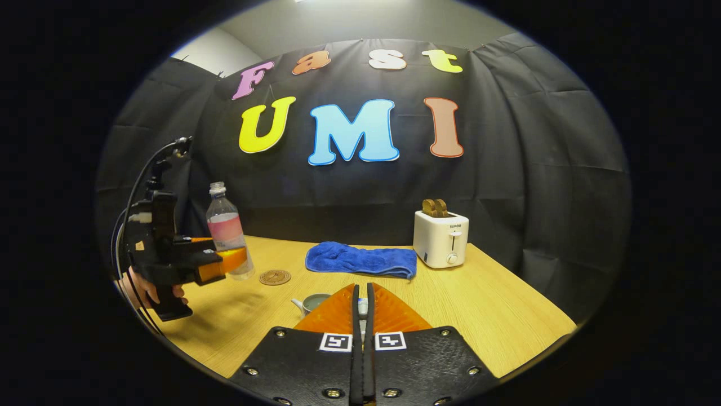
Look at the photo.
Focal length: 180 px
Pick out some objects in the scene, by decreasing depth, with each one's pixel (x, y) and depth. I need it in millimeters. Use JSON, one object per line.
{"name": "yellow letter U", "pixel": [249, 142], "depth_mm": 662}
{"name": "blue letter M", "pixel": [372, 122], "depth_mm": 619}
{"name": "brown letter I", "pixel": [446, 144], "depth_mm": 603}
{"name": "blue towel", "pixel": [325, 256], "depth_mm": 524}
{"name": "white toaster", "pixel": [439, 242], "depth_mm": 433}
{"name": "round brown coaster", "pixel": [271, 277], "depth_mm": 402}

